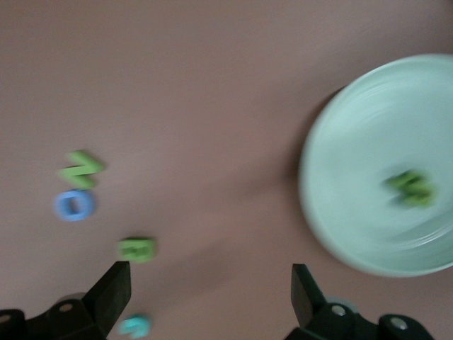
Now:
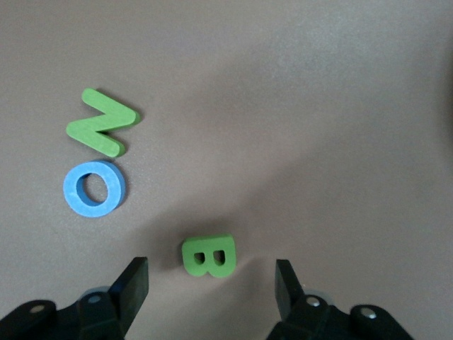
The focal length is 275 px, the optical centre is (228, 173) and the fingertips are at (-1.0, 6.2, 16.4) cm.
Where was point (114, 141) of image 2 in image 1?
[87, 180]
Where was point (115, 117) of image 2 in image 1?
[88, 168]
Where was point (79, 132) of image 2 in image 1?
[66, 174]
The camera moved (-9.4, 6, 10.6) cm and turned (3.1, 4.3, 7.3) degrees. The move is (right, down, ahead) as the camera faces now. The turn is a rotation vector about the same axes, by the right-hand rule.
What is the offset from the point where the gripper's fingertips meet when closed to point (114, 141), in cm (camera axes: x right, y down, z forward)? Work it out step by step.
In image 1: (87, 180)
Lens distortion: small
Corrected for the turn = (87, 180) rotated by (-3.1, -4.3, -7.3) degrees = (62, 216)
Disparity in y = 216 - 141 = 75 px
Pixels from centre = 216 - 173 = 43 px
Depth = (focal length · move down - pixels from centre · move ahead) / disparity = (275 · 6 - 43 · 10.6) / 75 = (1650 - 455.8) / 75 = 1194.2 / 75 = 15.9 cm
Right of the camera = (x - centre x) · depth / focal length = (114 - 228) · 15.9 / 275 = -6.6 cm
Down from the camera = (y - centre y) · depth / focal length = (141 - 173) · 15.9 / 275 = -1.9 cm
Offset = (right, down, depth) - fingertips = (-6.6, -1.9, 15.9) - (-1.0, 6.2, 16.4) = (-5.6, -8.1, -0.5) cm
Between the fingers? no
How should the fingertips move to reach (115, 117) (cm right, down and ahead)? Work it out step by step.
In image 1: (88, 168)
Lens distortion: small
Corrected for the turn = (88, 168) rotated by (-3.1, -4.3, -7.3) degrees = (62, 203)
Disparity in y = 203 - 117 = 86 px
Pixels from centre = 203 - 173 = 30 px
Depth = (focal length · move down - pixels from centre · move ahead) / disparity = (275 · 6 - 30 · 10.6) / 86 = (1650 - 318) / 86 = 1332 / 86 = 15.5 cm
Right of the camera = (x - centre x) · depth / focal length = (115 - 228) · 15.5 / 275 = -6.4 cm
Down from the camera = (y - centre y) · depth / focal length = (117 - 173) · 15.5 / 275 = -3.2 cm
Offset = (right, down, depth) - fingertips = (-6.4, -3.2, 15.5) - (-1.0, 6.2, 16.4) = (-5.4, -9.4, -0.9) cm
Between the fingers? no
